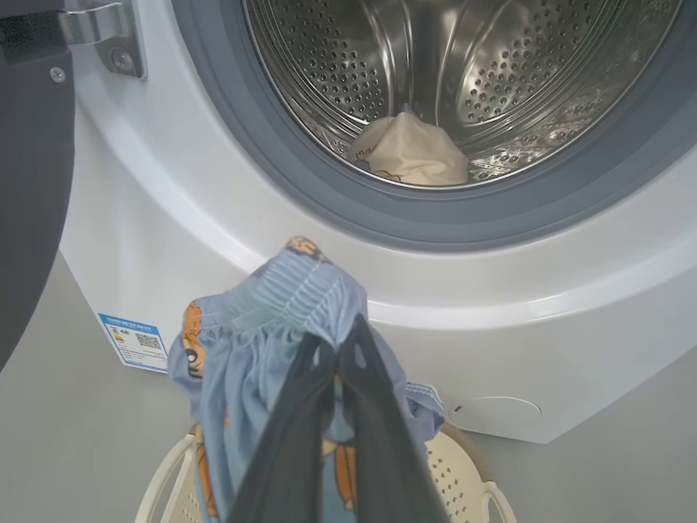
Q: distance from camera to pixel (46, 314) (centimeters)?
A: 51.1 centimeters
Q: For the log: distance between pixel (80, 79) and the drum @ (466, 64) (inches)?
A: 17.3 inches
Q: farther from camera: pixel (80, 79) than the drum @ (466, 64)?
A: no
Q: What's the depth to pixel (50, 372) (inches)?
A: 18.0 inches
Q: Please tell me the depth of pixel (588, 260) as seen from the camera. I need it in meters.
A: 0.285 meters
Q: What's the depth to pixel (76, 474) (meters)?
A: 0.389 meters
